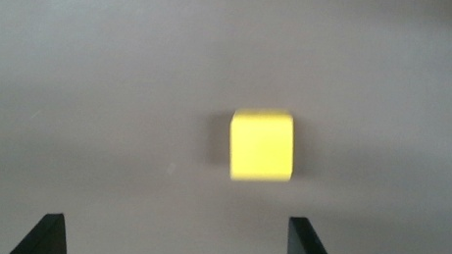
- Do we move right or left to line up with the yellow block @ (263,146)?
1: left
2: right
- 2
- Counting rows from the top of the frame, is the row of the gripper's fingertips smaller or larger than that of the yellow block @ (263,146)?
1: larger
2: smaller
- 1
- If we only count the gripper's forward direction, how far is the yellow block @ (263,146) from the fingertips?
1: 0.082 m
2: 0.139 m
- 2
